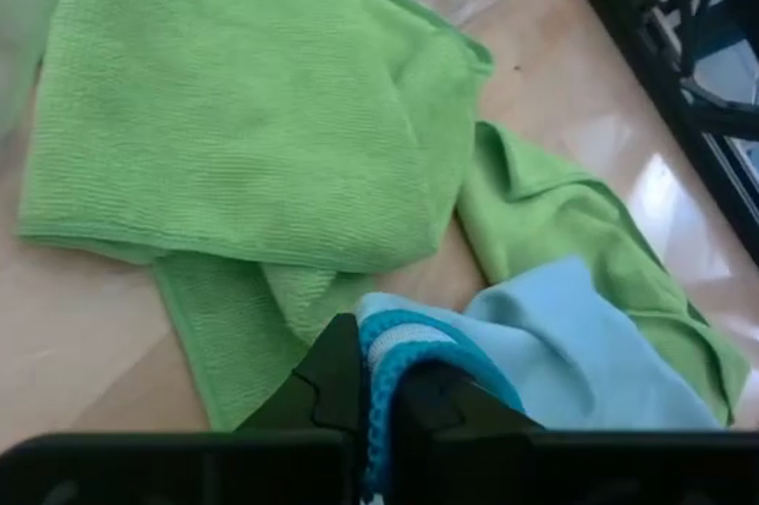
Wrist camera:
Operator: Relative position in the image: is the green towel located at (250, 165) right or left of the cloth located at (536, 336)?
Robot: left
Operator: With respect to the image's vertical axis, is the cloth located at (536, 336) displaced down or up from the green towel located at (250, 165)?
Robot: down
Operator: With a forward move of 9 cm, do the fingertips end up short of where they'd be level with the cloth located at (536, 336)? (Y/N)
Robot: N
